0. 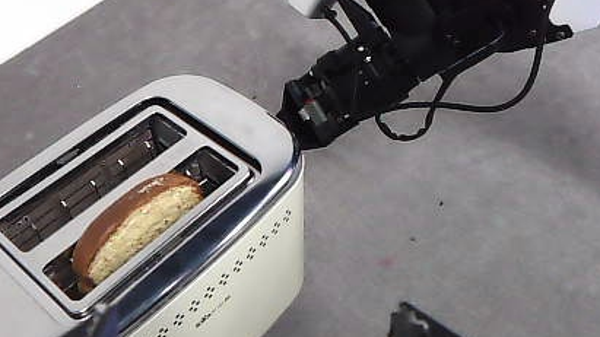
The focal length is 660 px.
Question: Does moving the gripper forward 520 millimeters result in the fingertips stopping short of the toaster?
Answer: no

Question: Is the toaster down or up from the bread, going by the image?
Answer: down

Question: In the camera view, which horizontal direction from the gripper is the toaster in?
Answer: left

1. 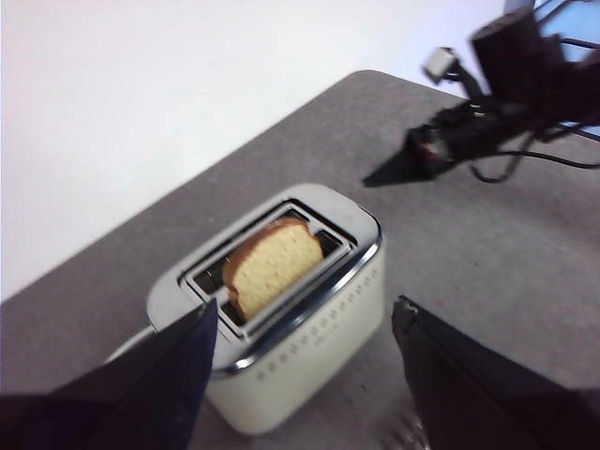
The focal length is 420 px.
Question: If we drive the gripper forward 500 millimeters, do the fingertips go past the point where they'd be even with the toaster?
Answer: yes

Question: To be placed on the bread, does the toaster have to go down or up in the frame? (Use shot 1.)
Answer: up

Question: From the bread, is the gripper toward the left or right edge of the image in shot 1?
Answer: right

